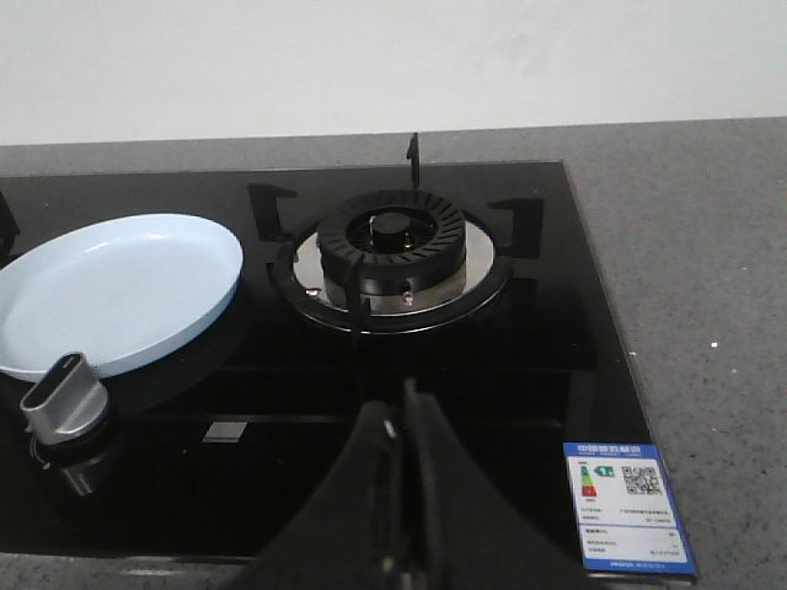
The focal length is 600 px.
- the plate near (118, 291) left or right of hand: left
